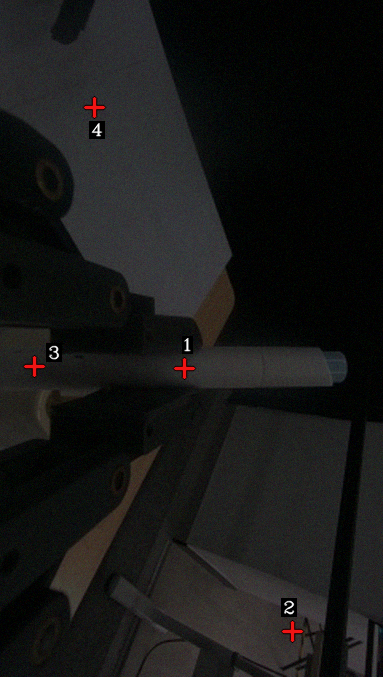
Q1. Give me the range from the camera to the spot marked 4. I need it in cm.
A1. 34.5

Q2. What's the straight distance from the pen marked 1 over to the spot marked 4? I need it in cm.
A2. 35.6

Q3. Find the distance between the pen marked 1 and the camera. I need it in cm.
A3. 9.8

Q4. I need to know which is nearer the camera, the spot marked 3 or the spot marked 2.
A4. spot marked 3

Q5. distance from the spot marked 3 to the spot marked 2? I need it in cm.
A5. 428.3

